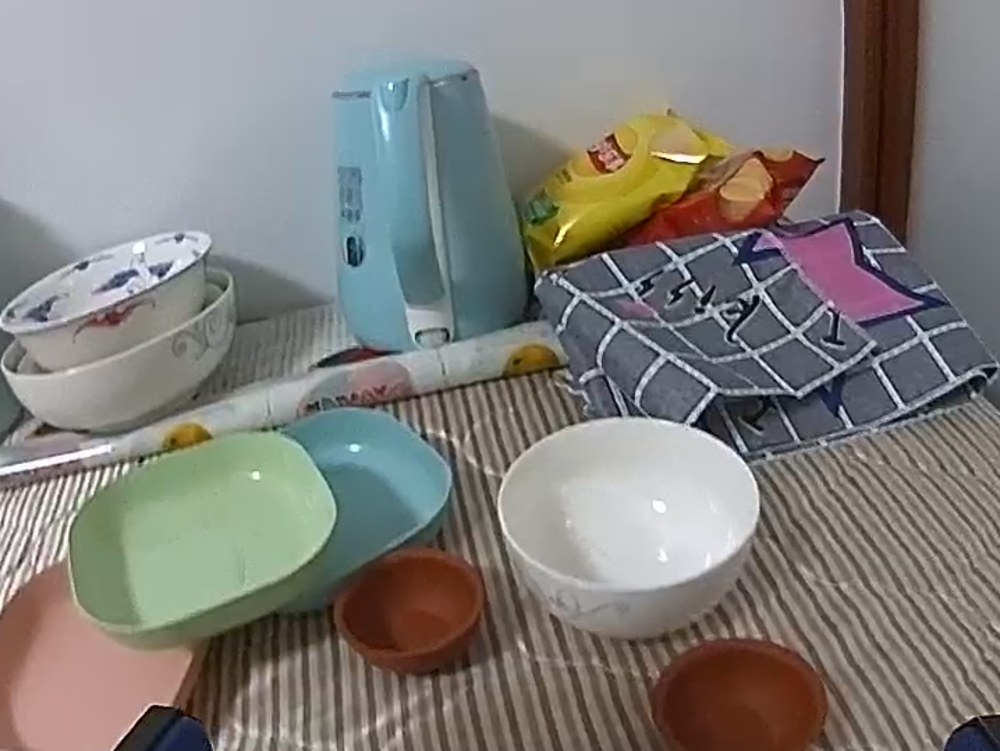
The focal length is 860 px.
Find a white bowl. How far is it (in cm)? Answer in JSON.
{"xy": [626, 519], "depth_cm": 43.5}
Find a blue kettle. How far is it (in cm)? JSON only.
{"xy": [432, 266], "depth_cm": 53.1}
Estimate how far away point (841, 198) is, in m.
0.805
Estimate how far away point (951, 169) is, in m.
0.681
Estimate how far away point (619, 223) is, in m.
0.642
